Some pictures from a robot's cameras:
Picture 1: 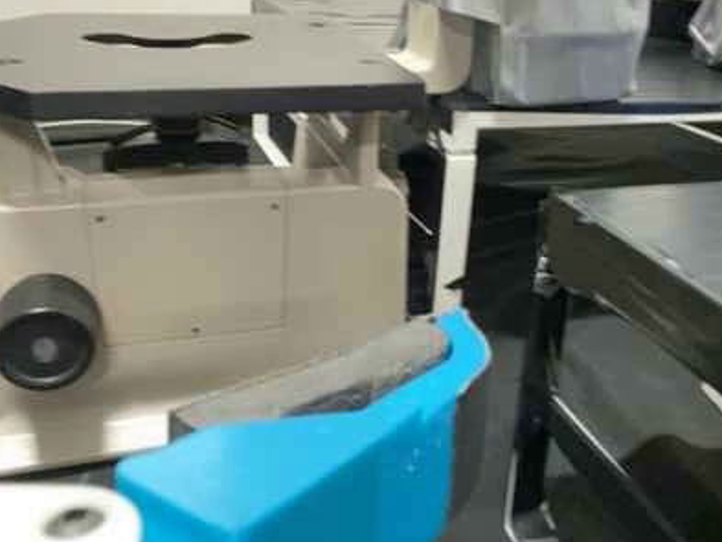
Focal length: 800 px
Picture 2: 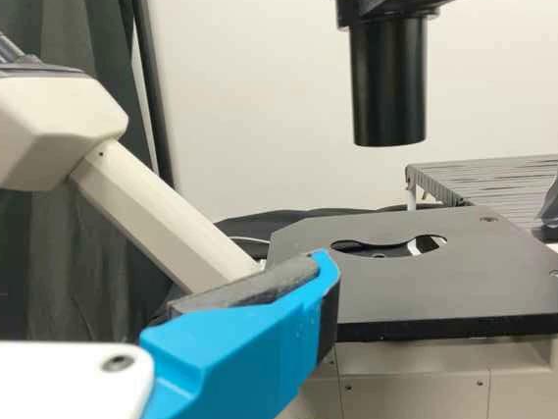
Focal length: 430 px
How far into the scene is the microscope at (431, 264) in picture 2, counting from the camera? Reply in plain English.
The distance between the lens and the microscope at (431, 264) in picture 2 is 0.278 m.
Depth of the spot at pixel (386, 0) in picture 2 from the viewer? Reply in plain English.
The distance from the camera to the spot at pixel (386, 0) in picture 2 is 0.211 m.
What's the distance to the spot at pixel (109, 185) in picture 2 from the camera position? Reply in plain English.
The camera is separated from the spot at pixel (109, 185) in picture 2 by 0.291 m.
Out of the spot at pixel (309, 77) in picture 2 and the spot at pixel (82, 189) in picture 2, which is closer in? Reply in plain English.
From the camera's viewpoint, the closer of the spot at pixel (309, 77) in picture 2 and the spot at pixel (82, 189) in picture 2 is the spot at pixel (82, 189) in picture 2.
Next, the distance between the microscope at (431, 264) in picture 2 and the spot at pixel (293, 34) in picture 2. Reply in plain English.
The distance from the microscope at (431, 264) in picture 2 to the spot at pixel (293, 34) in picture 2 is 0.983 m.
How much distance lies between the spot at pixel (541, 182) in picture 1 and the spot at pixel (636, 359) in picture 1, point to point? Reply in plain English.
The estimated distance from the spot at pixel (636, 359) in picture 1 to the spot at pixel (541, 182) in picture 1 is 0.332 m.
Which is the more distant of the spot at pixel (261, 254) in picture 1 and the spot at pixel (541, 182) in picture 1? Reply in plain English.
As for the spot at pixel (261, 254) in picture 1 and the spot at pixel (541, 182) in picture 1, the farther away is the spot at pixel (541, 182) in picture 1.
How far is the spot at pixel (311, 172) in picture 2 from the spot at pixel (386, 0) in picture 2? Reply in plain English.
The distance from the spot at pixel (311, 172) in picture 2 to the spot at pixel (386, 0) in picture 2 is 1.007 m.
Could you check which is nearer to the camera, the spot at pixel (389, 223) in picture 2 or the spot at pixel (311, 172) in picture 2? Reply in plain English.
From the camera's viewpoint, the closer of the spot at pixel (389, 223) in picture 2 and the spot at pixel (311, 172) in picture 2 is the spot at pixel (389, 223) in picture 2.
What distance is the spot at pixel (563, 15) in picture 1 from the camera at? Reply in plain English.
Measured from the camera, the spot at pixel (563, 15) in picture 1 is 0.392 m away.
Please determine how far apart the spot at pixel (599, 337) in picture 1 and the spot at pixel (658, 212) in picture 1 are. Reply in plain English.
As the crow flies, the spot at pixel (599, 337) in picture 1 to the spot at pixel (658, 212) in picture 1 is 0.231 m.
